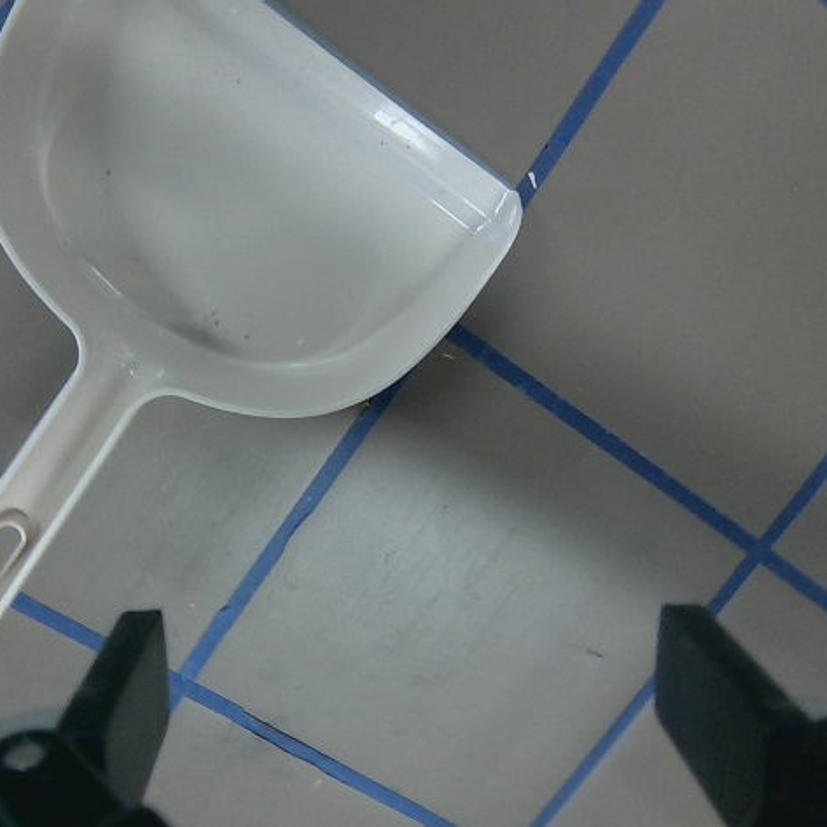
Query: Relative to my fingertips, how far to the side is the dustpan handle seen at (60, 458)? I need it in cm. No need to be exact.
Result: 14 cm left
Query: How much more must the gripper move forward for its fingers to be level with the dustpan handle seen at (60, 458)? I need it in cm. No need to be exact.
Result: 18 cm
